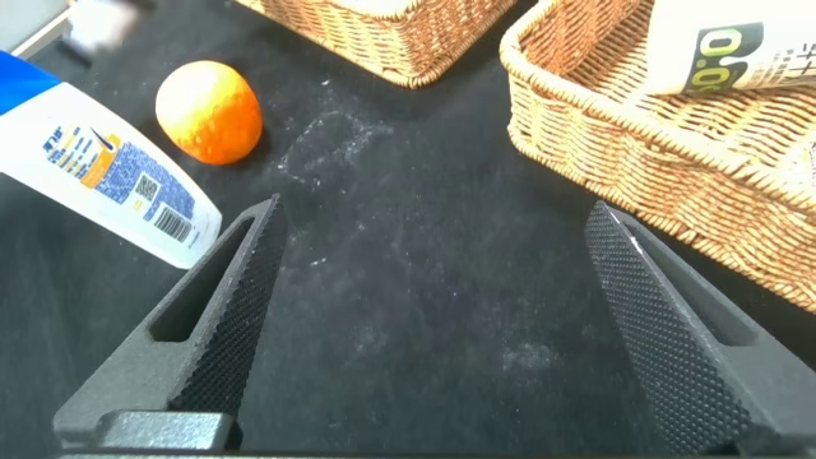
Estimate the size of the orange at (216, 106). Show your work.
True size ≈ 7.1 cm
Opposite edges: (177, 146), (243, 79)
Size in the image = sqrt((243 - 177)^2 + (146 - 79)^2) = 94 px
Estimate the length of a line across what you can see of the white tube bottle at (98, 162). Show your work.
True size ≈ 5.9 cm
Opposite edges: (74, 209), (122, 119)
Size in the image = sqrt((122 - 74)^2 + (209 - 119)^2) = 102 px
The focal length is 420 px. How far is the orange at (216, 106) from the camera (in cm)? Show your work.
Depth = focal length * true size / size in the image = 420 * 7.1 / 94 = 31.7 cm
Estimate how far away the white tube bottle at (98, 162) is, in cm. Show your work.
Depth = focal length * true size / size in the image = 420 * 5.9 / 102 = 24.3 cm
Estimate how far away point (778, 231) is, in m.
0.167
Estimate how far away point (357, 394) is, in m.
0.222
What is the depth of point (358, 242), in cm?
27.1
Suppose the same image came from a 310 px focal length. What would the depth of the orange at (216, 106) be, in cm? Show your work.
Depth = focal length * true size / size in the image = 310 * 7.1 / 94 = 23.4 cm
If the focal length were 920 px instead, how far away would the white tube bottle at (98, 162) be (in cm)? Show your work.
Depth = focal length * true size / size in the image = 920 * 5.9 / 102 = 53.2 cm
